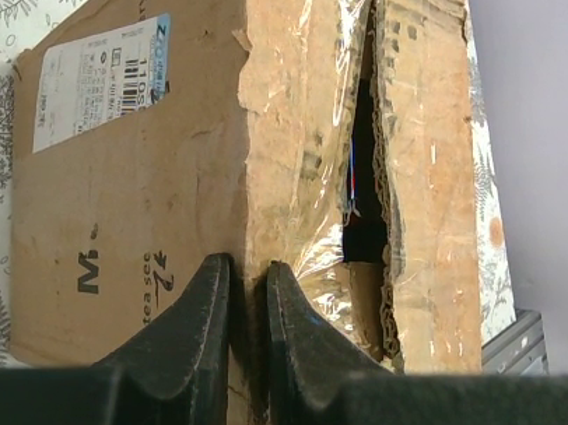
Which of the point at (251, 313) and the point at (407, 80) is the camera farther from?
The point at (407, 80)
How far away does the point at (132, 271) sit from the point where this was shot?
0.174 meters
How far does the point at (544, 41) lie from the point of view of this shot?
0.705 meters
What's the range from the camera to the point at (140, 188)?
0.172 meters
